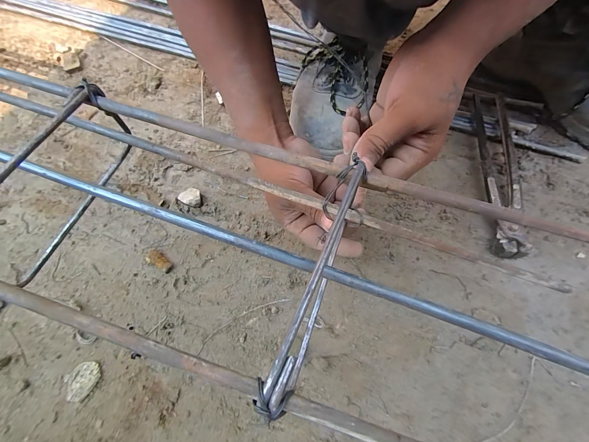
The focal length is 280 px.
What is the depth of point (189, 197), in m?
0.349
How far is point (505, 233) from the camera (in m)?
0.351
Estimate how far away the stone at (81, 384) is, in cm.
27.0
